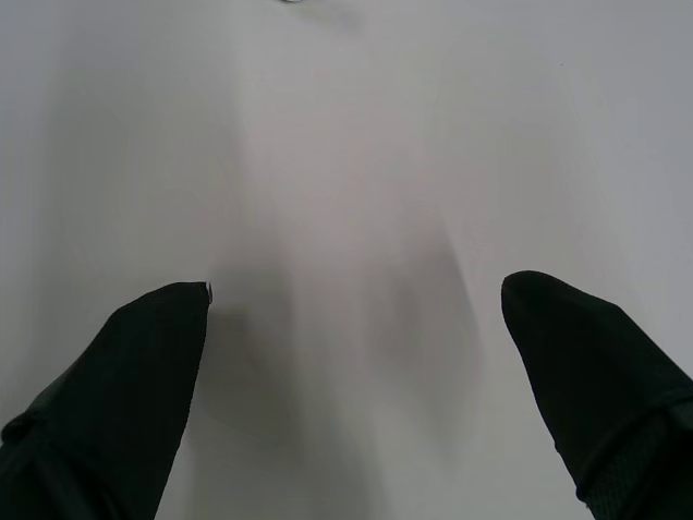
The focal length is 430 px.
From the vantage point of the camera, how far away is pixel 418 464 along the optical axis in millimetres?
106

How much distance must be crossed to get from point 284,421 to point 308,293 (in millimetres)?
33

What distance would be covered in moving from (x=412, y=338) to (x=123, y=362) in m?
0.076

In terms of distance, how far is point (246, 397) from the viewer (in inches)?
3.99

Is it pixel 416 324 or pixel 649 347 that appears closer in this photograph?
pixel 649 347

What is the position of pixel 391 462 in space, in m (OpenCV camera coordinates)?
(0.011, 0.050, 0.105)

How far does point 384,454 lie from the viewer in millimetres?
106

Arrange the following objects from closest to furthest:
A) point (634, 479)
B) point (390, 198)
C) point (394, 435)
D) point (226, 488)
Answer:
point (634, 479), point (226, 488), point (394, 435), point (390, 198)

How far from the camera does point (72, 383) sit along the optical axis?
5.9cm

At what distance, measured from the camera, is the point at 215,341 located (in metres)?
0.104

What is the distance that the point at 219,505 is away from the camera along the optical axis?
0.279ft

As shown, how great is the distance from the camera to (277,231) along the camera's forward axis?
12.0 cm

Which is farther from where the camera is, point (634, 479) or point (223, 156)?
point (223, 156)

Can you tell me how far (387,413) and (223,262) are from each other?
0.058 metres

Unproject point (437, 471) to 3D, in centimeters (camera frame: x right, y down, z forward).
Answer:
(2.3, 5.2, 10.6)

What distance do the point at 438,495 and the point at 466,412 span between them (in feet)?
0.071

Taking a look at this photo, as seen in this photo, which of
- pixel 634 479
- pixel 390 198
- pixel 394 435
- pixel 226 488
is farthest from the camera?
pixel 390 198

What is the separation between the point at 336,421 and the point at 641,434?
0.215ft

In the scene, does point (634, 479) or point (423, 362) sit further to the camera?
point (423, 362)

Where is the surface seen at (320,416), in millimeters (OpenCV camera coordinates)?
(-6, 38, 105)

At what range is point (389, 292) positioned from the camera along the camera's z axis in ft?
0.400

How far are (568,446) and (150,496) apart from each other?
2.76 inches

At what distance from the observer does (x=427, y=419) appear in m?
0.111
